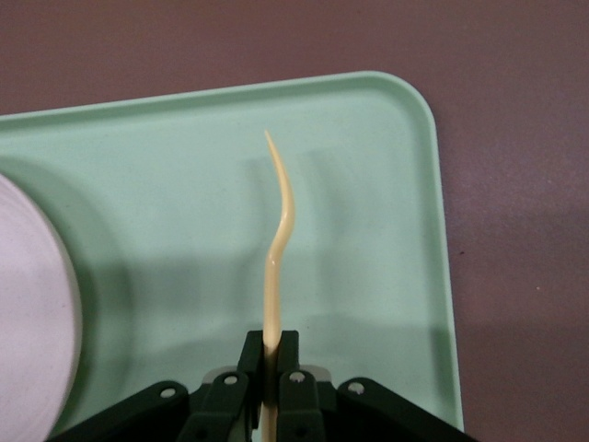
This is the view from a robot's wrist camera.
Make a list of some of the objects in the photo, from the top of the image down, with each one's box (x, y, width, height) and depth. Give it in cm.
1. light green tray: [0, 73, 462, 358]; 19.9 cm
2. pale pink plate: [0, 175, 81, 267]; 19.6 cm

